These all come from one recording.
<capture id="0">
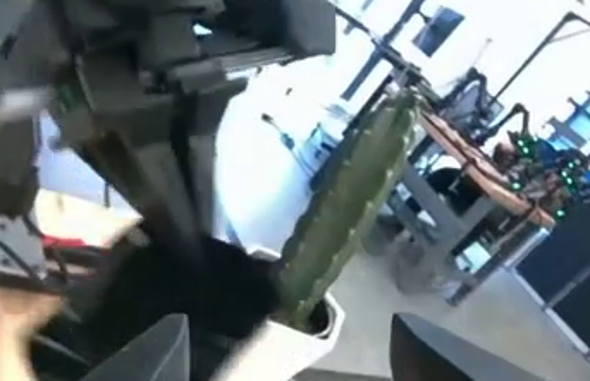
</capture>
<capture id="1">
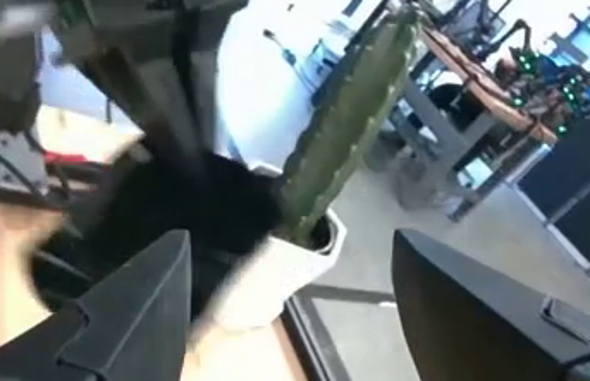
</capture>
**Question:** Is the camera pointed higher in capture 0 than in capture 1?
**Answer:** yes

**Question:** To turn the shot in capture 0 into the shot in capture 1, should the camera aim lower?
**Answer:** yes

